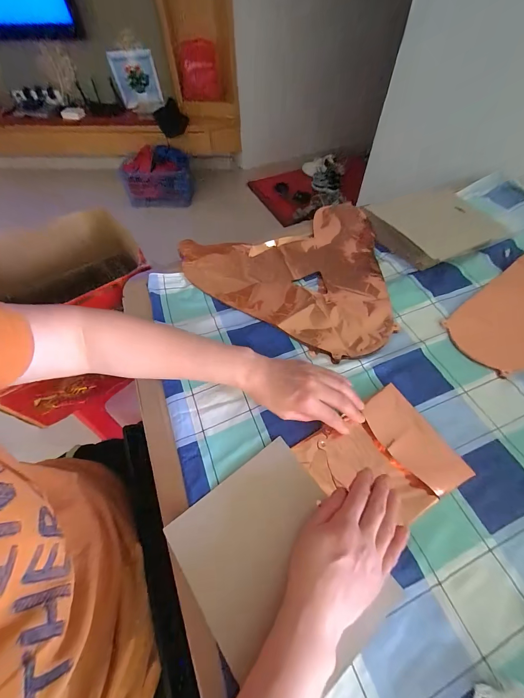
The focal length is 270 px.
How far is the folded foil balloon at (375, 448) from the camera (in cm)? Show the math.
Opposite edges: (326, 494), (426, 420)
Real size ≈ 15.0 cm
Apparent size = √((426 - 326)² + (494 - 420)²) = 124 px
Depth = focal length × real size / apparent size = 270 × 15.0 / 124 = 32.7 cm
